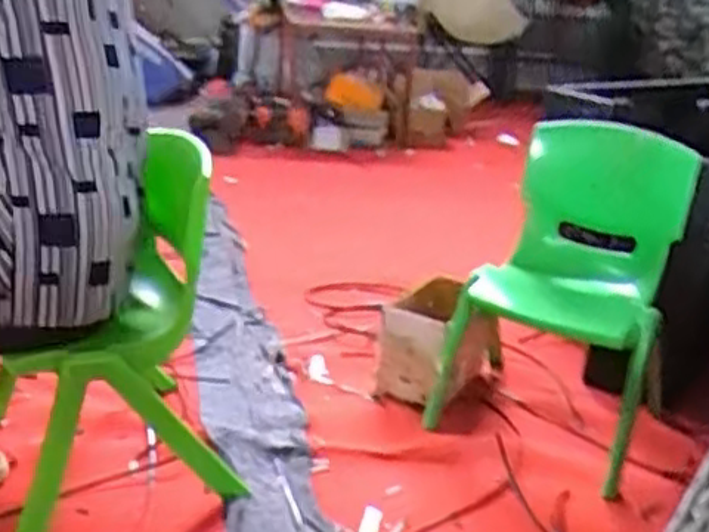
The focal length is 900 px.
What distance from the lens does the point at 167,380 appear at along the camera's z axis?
1.613 metres

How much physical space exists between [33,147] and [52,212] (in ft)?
0.420

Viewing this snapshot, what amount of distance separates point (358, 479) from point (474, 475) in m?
0.192

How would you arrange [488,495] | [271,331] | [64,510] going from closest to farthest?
[64,510] < [488,495] < [271,331]

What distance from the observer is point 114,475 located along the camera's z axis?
4.418 ft

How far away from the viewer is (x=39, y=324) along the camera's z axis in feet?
3.766

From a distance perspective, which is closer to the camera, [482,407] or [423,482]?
[423,482]

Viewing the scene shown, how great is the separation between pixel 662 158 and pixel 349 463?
744mm

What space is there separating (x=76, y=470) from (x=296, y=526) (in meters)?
0.352

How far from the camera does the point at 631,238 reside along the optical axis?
5.306 ft

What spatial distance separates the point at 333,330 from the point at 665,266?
0.676 m

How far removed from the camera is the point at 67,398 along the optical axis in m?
1.154

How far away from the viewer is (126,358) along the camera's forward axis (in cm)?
118.6

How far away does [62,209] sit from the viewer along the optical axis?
1.237 m

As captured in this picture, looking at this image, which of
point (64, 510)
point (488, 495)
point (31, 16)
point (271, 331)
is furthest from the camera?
point (271, 331)

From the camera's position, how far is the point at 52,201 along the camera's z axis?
4.047ft

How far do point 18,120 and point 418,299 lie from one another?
2.734 ft

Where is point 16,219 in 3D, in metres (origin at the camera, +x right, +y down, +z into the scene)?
(-0.426, -0.059, 1.113)

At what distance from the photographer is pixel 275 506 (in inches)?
52.30

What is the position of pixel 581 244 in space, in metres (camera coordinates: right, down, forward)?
(0.404, -0.038, 1.620)

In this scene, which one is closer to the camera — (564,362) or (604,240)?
(604,240)

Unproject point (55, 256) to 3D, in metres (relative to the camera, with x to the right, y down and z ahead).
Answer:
(-0.389, -0.012, 1.150)

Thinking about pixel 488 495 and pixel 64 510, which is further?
pixel 488 495
